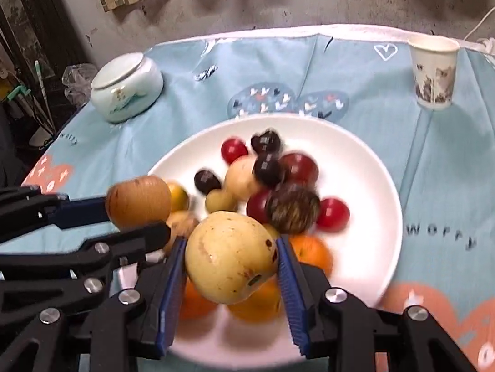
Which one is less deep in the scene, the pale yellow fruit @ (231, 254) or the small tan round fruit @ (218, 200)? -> Looks like the pale yellow fruit.
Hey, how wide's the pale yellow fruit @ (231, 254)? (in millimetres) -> Just about 35 millimetres.
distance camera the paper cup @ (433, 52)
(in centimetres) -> About 24 centimetres from the camera.
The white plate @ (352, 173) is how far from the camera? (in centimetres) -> The camera is 25 centimetres from the white plate @ (352, 173).
